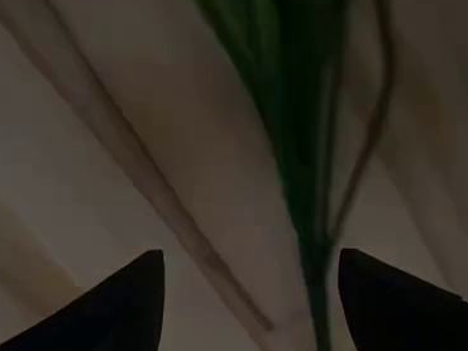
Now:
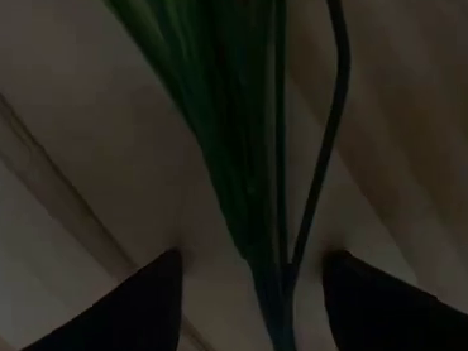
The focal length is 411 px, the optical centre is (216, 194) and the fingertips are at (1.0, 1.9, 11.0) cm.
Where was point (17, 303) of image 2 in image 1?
[87, 250]
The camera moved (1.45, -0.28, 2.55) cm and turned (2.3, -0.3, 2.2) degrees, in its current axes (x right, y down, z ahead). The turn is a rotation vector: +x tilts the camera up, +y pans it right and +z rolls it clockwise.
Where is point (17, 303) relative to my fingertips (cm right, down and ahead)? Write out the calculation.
In image 1: (87, 250)
Lens distortion: small
Without the rotation = (87, 250) rotated by (-2.3, 0.3, -2.2) degrees = (91, 272)
Parallax in x = 91 - 17 = 74 px
Pixels from centre = 91 - 216 = -125 px
Depth = (focal length * move right - pixels from centre * move ahead) / parallax = (411 * 1.45 - (-125) * 2.55) / 74 = (595.95 - (-318.75)) / 74 = 914.7 / 74 = 12.4 cm
Right of the camera = (x - centre x) * depth / focal length = (17 - 216) * 12.4 / 411 = -6.0 cm
Down from the camera = (y - centre y) * depth / focal length = (303 - 194) * 12.4 / 411 = 3.3 cm
Offset = (right, down, depth) - fingertips = (-6.0, 3.3, 12.4) - (1.0, 1.9, 11.0) = (-7.0, 1.4, 1.4) cm
Would closing now pinch that exact spot? no
